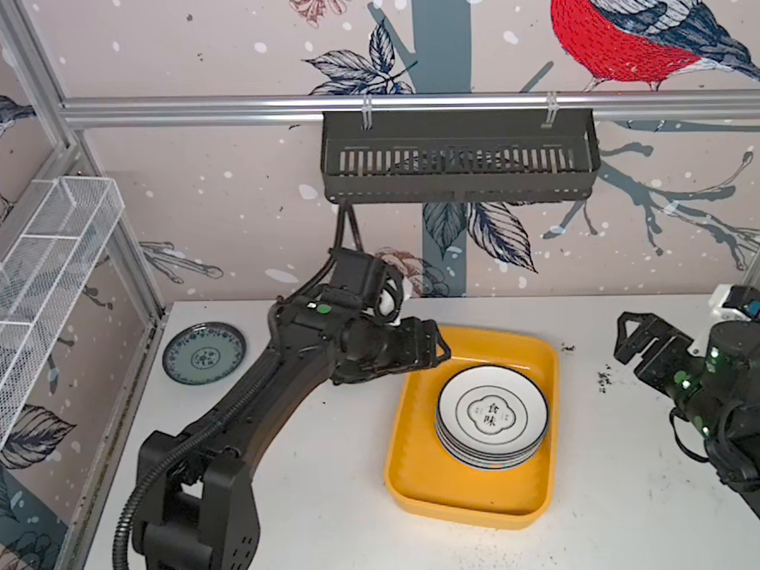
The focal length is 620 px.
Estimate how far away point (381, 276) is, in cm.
75.1
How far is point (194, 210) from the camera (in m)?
1.10
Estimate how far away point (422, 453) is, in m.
1.01
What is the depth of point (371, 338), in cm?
76.2
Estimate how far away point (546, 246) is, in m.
1.18
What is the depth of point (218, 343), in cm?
117.0
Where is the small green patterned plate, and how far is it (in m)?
(205, 353), 1.151 m
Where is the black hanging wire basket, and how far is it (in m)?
(370, 156), 0.952 m
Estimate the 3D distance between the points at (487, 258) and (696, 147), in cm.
40.2
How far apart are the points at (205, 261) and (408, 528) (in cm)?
65.0
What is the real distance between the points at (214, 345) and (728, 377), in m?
0.89
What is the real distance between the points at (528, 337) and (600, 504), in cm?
31.8
